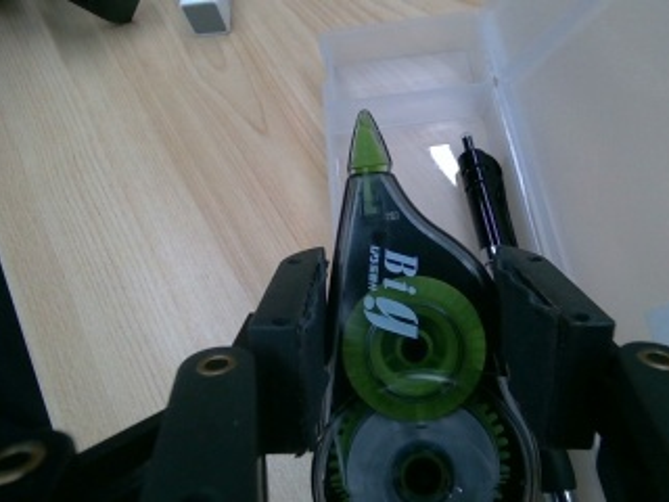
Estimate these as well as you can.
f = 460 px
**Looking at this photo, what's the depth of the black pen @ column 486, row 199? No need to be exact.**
172mm.

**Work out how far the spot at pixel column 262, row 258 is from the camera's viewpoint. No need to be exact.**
187mm.

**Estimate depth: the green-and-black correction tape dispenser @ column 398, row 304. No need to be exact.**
85mm.

